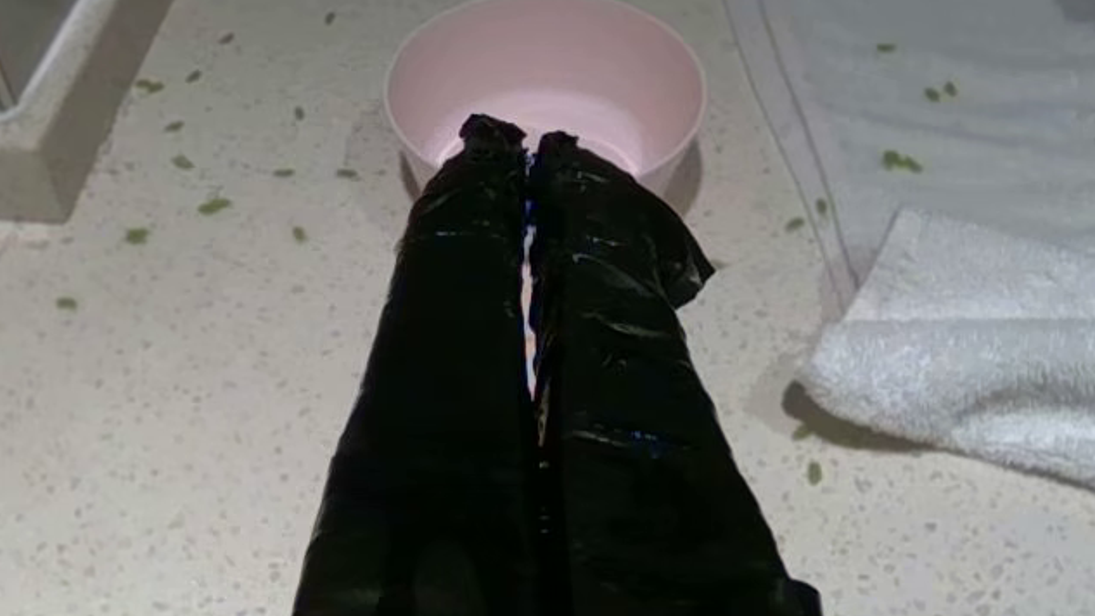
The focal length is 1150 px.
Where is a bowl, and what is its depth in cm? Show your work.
Pixel: (545, 61)
Endpoints: (385, 84), (706, 105)
Span in pixels = √((706 − 385)² + (105 − 84)²) = 322 px
Actual span ≈ 11.9 cm
Distance = focal length × actual span / span in pixels = 1150 × 11.9 / 322 = 42.5 cm
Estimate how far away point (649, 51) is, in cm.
44.3
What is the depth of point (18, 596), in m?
0.34
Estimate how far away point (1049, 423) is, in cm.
34.1
